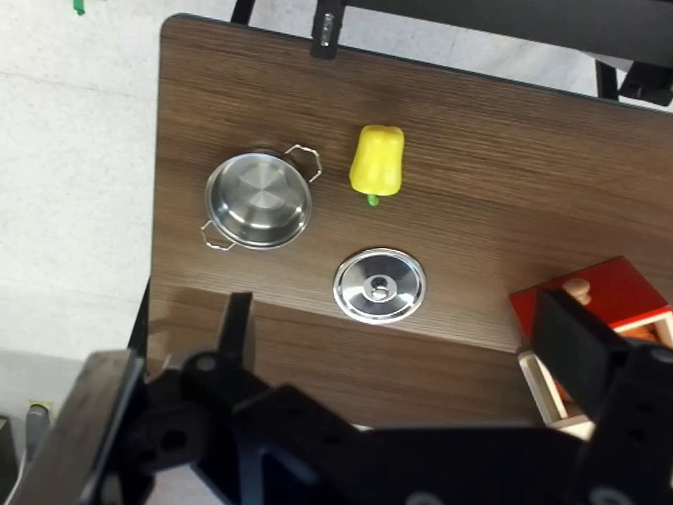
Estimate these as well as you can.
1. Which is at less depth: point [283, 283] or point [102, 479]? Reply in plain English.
For point [283, 283] versus point [102, 479], closer to the camera is point [102, 479].
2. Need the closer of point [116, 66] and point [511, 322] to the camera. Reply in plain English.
Comparing how far point [116, 66] and point [511, 322] are from the camera, the nearer is point [511, 322].
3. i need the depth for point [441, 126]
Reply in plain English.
Along the camera's viewing axis, point [441, 126] is 48.3 centimeters out.
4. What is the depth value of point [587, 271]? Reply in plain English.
Point [587, 271] lies at roughly 56.1 centimeters from the camera.
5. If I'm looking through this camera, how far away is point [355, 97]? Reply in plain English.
The distance between the lens and point [355, 97] is 46.8 centimeters.
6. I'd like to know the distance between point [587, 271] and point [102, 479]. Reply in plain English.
Going straight from point [587, 271] to point [102, 479] covers 56.9 centimeters.
